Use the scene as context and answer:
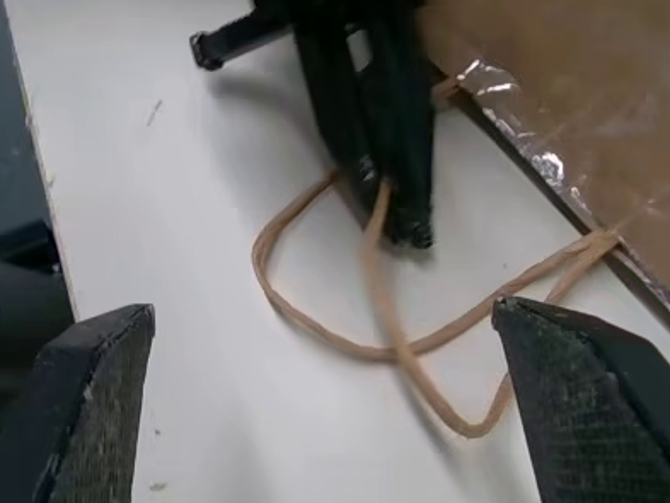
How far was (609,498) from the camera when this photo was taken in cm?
7.4

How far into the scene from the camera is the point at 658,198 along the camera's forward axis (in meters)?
0.194

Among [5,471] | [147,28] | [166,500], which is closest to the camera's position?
[5,471]

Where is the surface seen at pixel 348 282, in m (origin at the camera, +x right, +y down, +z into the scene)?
(0.004, 0.009, 0.197)

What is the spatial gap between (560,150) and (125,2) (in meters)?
0.176

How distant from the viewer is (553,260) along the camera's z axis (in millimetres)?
203

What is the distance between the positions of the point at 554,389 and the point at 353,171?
0.396 ft

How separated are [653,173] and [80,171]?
0.175 m

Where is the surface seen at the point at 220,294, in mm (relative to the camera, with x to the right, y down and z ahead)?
(-34, 12, 194)

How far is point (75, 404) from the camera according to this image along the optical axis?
67 mm

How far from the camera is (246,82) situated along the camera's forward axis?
0.240m

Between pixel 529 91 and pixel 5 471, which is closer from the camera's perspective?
pixel 5 471

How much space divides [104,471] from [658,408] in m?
0.059

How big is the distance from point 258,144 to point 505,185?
8.1 centimetres

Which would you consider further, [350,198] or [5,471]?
[350,198]

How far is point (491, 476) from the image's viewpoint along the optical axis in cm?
16.7

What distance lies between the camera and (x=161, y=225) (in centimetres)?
20.7

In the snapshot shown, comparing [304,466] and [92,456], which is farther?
[304,466]

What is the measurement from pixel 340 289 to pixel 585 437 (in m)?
0.120

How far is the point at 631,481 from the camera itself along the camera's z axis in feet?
0.230

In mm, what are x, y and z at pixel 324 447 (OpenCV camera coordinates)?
(-3, 50, 170)

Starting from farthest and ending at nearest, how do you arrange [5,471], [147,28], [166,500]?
[147,28], [166,500], [5,471]

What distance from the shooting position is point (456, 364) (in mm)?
184
